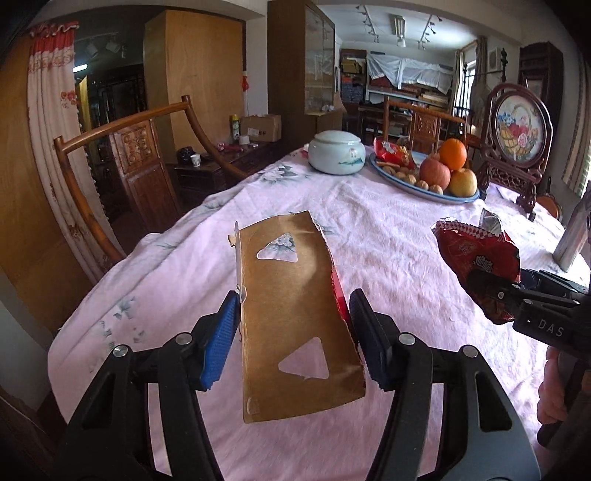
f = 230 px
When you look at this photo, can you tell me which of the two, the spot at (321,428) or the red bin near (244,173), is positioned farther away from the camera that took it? I can't answer that: there isn't a red bin in the photo.
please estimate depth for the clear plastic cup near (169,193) I don't see the clear plastic cup anywhere in the frame.
